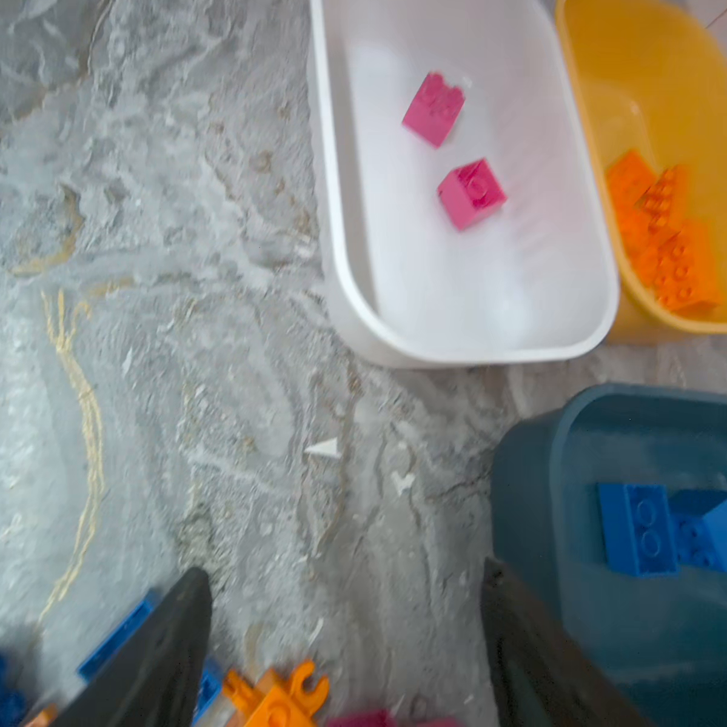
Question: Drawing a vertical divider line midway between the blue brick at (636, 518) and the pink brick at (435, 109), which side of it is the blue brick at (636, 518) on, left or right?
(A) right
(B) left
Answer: A

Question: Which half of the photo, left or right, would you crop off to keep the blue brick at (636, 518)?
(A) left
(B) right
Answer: A

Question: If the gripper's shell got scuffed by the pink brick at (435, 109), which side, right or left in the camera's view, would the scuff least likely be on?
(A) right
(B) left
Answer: B

